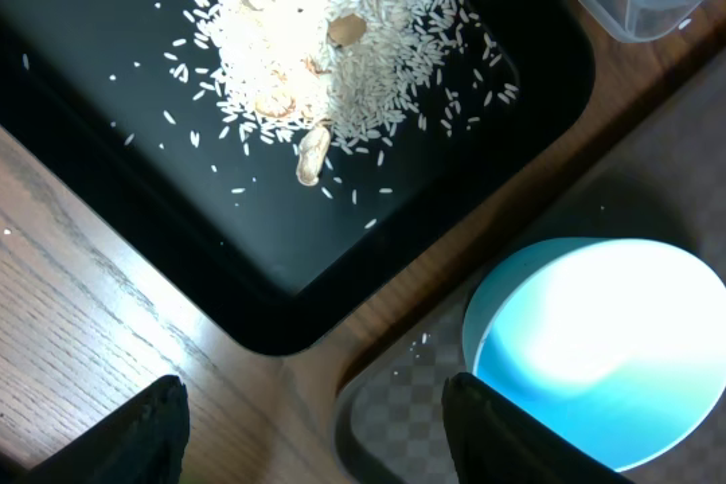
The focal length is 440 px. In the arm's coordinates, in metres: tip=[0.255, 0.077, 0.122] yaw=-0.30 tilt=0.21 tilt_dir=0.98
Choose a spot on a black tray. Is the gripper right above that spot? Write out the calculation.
Black tray: at (277, 262)
Going straight down, the gripper lands at: (295, 244)
Offset right in the picture ≈ -0.010 m
Offset up in the picture ≈ -0.009 m
Picture right, in the arm's axes = (cos(yaw), sin(yaw)) = (cos(-0.30), sin(-0.30)) = (0.955, -0.296)
Picture up, in the arm's axes = (-sin(yaw), cos(yaw)) = (0.296, 0.955)
Move = offset right × picture right + offset up × picture up = -0.010 × (0.955, -0.296) + (-0.009) × (0.296, 0.955) = (-0.012, -0.006) m
Goal = tip + move = (0.255, 0.077) + (-0.012, -0.006) = (0.243, 0.071) m
Length of the move = √((-0.012)² + (-0.006)²) = 0.013 m
Lined up (within 0.02 m)? 0.013 < 0.02, so yes
